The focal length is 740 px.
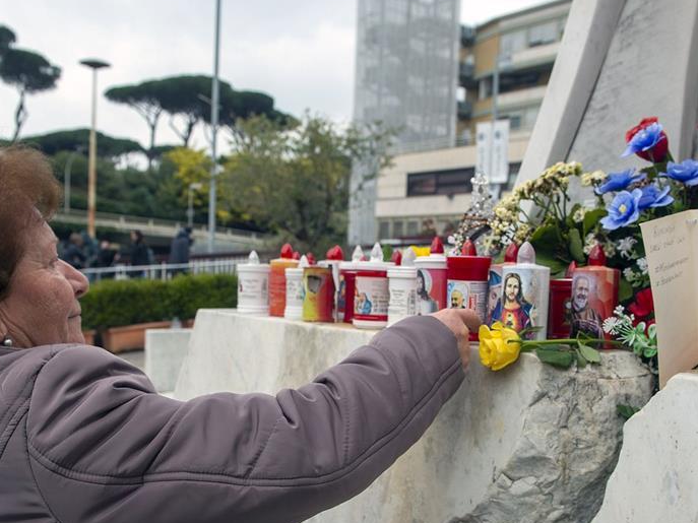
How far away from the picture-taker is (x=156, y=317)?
11066 mm

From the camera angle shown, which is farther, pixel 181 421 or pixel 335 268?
pixel 335 268

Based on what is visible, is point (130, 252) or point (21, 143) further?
point (130, 252)

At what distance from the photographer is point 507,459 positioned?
1.75 m

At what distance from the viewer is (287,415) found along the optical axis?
1253 mm

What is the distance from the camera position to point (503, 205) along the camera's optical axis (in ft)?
7.62

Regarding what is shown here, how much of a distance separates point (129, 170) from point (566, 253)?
50.0m

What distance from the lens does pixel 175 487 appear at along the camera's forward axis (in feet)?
3.71

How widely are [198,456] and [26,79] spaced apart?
53.3m

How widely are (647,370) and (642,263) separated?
28 cm

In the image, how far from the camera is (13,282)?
137 cm

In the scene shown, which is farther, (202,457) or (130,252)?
(130,252)

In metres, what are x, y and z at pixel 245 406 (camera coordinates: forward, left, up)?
(1.23, 0.17, -0.24)

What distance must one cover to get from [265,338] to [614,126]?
1851 mm

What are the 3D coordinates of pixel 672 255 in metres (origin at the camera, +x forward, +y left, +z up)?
(1.66, -0.72, 0.01)

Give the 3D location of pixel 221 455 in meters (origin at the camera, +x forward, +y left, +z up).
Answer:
(1.16, 0.20, -0.31)

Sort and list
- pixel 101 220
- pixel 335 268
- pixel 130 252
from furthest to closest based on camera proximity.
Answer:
pixel 101 220
pixel 130 252
pixel 335 268

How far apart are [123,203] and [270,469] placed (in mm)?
46589

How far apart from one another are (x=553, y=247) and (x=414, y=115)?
31.1 meters

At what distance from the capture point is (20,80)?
160 feet

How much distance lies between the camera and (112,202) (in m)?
45.3

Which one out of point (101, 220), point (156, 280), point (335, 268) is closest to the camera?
point (335, 268)

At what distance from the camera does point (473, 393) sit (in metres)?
1.86
